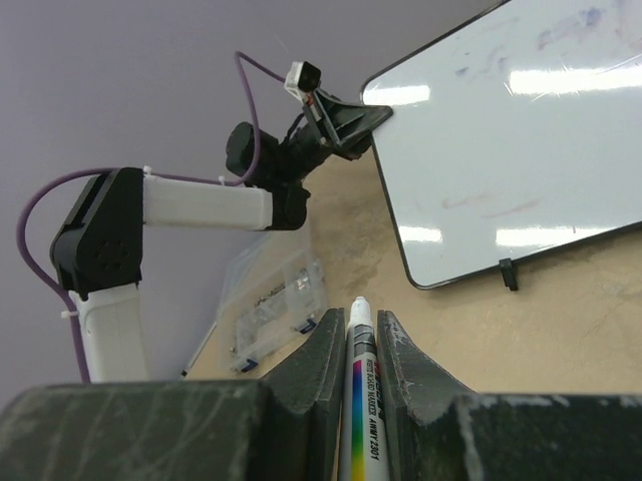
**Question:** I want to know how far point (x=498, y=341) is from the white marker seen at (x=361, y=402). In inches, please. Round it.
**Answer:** roughly 16 in

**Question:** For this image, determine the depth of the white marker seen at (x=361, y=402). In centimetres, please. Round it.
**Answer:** roughly 10 cm

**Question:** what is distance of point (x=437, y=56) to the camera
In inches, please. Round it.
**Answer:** roughly 21 in

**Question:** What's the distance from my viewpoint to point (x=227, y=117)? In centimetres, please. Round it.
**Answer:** roughly 87 cm

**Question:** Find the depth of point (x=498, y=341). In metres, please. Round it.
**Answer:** roughly 0.45 m

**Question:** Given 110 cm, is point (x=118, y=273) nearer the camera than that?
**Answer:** yes

